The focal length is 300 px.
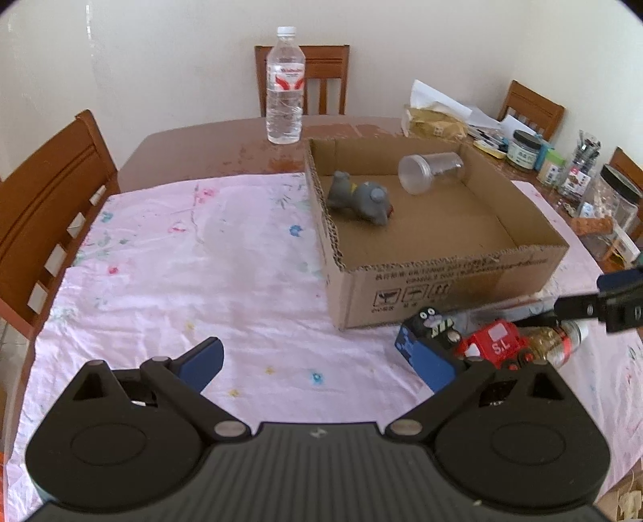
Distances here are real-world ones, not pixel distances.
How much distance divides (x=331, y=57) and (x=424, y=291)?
1.158 meters

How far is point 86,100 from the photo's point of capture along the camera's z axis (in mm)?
877

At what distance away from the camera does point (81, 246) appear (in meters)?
0.306

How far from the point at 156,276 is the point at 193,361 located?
0.208 meters

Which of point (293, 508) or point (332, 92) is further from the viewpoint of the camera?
point (332, 92)

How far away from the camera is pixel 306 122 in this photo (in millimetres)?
590

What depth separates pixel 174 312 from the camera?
24.9 cm

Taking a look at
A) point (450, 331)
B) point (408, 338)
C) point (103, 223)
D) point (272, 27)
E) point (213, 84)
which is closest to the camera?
point (450, 331)

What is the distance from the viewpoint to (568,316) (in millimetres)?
156

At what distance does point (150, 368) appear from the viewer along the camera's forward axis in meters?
0.082

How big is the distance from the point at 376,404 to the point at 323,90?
1.222 meters

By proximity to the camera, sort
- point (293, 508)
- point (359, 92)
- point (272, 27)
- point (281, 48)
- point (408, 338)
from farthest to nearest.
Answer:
point (359, 92) → point (272, 27) → point (281, 48) → point (408, 338) → point (293, 508)

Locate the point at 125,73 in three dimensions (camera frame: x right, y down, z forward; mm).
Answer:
(-810, -828, 860)

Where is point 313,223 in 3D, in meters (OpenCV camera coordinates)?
(-0.005, -0.053, 0.346)

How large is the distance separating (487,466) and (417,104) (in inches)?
25.13

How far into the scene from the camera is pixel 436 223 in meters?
0.339

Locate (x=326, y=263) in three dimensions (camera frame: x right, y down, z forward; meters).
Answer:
(0.007, -0.005, 0.245)

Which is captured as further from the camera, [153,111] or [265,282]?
[153,111]

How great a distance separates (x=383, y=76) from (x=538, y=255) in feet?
4.047

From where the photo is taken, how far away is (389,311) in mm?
237

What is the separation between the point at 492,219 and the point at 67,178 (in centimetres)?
66.8

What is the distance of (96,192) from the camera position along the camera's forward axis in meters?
0.432

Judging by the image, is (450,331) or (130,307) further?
(130,307)
